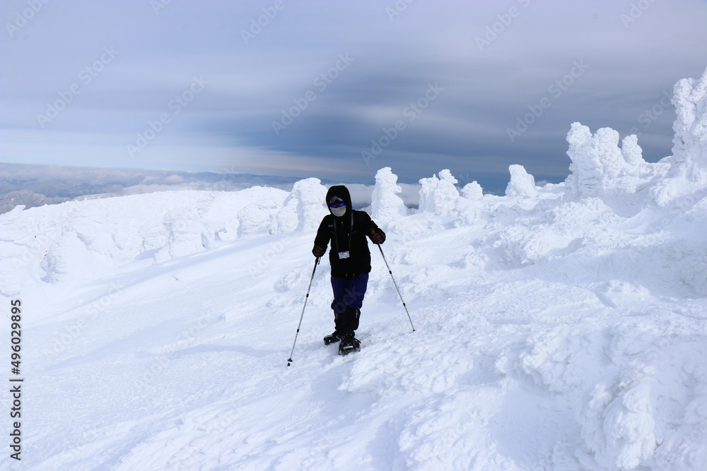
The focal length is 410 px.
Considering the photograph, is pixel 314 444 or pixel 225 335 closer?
pixel 314 444

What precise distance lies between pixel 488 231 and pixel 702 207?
8015 mm

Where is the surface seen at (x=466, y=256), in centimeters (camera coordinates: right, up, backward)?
(349, -65, -1248)

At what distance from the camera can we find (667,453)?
3217 mm

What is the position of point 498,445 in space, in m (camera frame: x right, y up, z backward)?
(1.40, -2.03, -3.90)

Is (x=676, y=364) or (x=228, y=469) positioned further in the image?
(x=228, y=469)

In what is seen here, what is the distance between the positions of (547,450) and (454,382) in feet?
4.27

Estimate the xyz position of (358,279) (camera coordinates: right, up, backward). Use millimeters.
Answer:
(90, -757, -6891)

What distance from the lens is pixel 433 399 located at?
4.67 metres

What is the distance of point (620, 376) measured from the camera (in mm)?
3770

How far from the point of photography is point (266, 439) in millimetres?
4918

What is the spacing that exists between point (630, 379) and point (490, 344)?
1.93 metres

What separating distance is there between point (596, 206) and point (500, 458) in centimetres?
1440

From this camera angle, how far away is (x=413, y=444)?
4.05 m

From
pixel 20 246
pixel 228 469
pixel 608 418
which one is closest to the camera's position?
pixel 608 418

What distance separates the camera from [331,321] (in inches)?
374

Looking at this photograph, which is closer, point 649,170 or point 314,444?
point 314,444

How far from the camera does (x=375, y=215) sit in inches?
2014

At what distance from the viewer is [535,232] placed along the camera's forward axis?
1184cm

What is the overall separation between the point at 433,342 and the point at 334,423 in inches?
76.1

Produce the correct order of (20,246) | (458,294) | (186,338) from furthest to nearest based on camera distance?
(20,246) → (186,338) → (458,294)

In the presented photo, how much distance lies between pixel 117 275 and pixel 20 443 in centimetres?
3011

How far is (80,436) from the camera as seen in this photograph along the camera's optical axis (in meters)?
6.32
